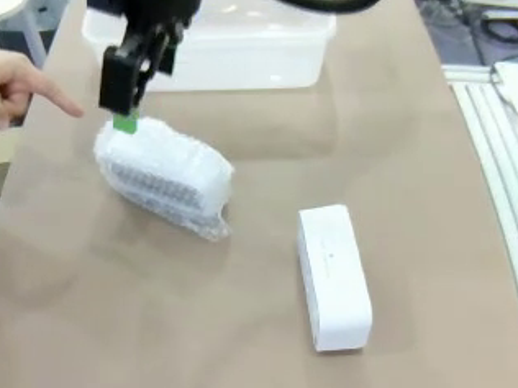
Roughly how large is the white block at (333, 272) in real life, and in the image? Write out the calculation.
Real size: about 13.7 cm
Endpoints: (323, 208), (346, 349)
Apparent size = sqrt((346 - 323)^2 + (349 - 208)^2) = 143 px
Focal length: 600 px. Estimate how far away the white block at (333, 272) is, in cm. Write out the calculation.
Depth = focal length * real size / apparent size = 600 * 13.7 / 143 = 57.5 cm
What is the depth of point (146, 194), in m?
0.649
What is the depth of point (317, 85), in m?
0.772
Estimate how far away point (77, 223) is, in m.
0.680
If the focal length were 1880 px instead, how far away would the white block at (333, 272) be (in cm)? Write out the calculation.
Depth = focal length * real size / apparent size = 1880 * 13.7 / 143 = 180.1 cm
